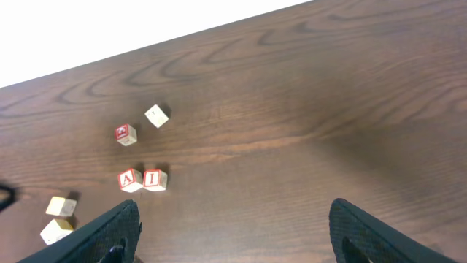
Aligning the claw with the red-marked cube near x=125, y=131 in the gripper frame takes 0.214 m to the left and 0.128 m down.
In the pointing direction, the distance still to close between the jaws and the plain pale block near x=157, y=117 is 0.369 m.
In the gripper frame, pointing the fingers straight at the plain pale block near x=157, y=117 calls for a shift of 0.149 m to the left and 0.103 m down.
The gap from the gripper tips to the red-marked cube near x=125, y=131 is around 0.435 m.
